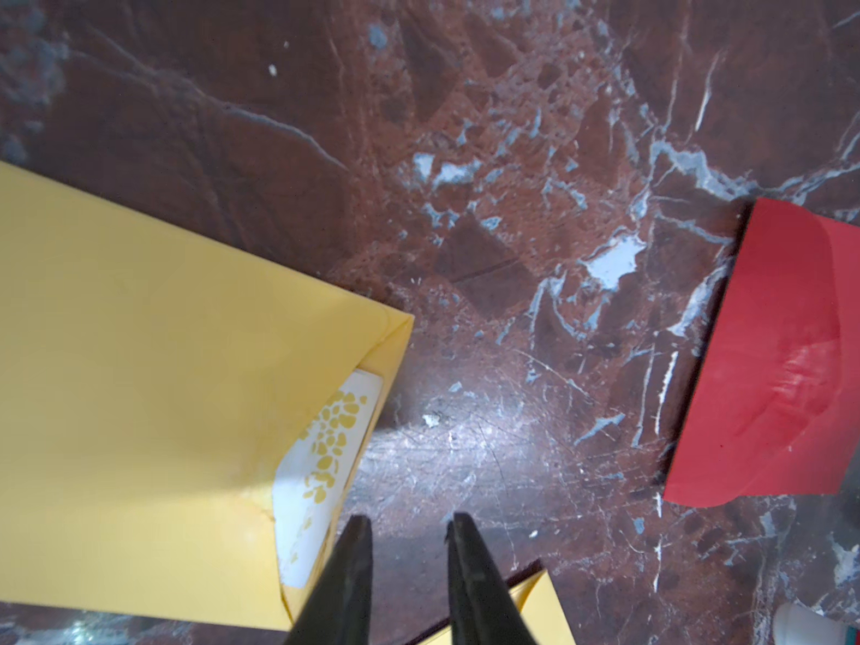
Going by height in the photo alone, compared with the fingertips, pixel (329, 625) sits lower.
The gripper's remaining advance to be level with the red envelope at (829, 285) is 1.9 inches.
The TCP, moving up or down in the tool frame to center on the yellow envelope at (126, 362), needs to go 1.7 inches up.
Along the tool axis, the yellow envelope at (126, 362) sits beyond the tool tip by 0.4 inches.
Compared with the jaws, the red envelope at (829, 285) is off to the right.
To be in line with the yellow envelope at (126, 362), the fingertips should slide 2.6 inches to the left.
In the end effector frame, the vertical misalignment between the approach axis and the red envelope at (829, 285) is 1.8 inches up.
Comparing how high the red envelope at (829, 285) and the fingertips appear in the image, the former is higher.
